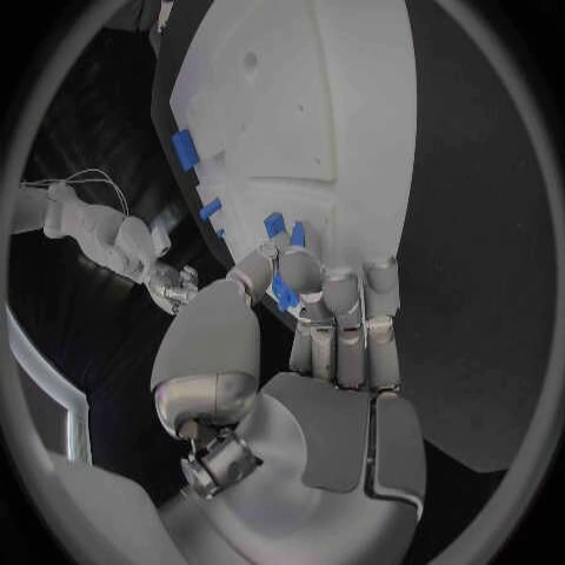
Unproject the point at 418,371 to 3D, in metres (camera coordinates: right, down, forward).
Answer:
(0.167, 0.089, 0.146)

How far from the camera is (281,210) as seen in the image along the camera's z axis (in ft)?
0.512

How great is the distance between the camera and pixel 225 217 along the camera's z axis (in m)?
0.266

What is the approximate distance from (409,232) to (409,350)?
120mm

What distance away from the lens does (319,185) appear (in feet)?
0.397

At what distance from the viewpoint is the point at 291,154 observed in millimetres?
113

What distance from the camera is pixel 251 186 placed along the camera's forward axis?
0.592 feet

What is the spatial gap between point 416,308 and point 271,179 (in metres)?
0.172

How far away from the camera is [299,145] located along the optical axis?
0.103 metres

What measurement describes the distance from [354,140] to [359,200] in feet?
0.116

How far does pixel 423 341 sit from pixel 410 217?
0.355ft

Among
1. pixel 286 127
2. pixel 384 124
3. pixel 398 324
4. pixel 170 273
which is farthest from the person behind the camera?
pixel 170 273

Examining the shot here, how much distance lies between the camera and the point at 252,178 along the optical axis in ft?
0.560

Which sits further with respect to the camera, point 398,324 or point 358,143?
point 398,324

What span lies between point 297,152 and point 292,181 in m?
0.030

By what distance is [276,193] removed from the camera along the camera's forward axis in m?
0.148

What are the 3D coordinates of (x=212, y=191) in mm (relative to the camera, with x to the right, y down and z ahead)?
(-124, -125, 242)

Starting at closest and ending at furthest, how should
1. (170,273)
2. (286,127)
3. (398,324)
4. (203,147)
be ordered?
(286,127) < (398,324) < (203,147) < (170,273)

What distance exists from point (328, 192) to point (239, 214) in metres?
0.163

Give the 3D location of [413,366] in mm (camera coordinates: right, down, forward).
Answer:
(161, 84, 150)

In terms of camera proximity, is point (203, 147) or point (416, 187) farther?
point (203, 147)

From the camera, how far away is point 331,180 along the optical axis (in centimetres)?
10.4
